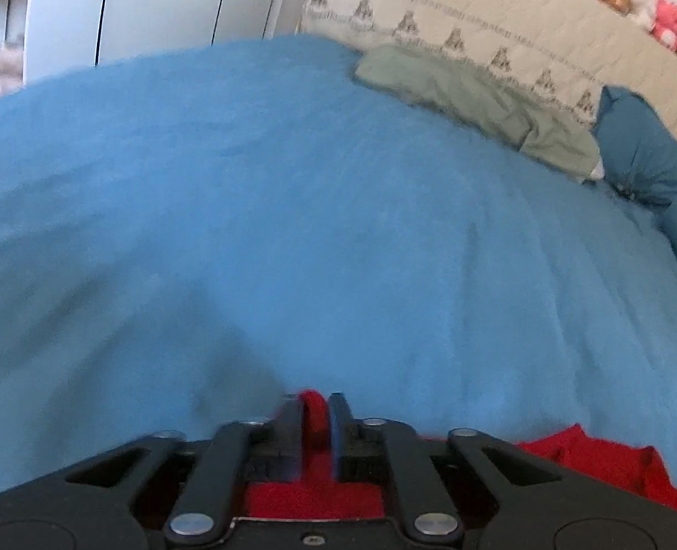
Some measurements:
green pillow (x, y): x=474, y=93
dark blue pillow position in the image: x=646, y=149
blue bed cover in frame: Y
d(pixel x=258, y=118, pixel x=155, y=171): 20.7 cm
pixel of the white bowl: white bowl not found
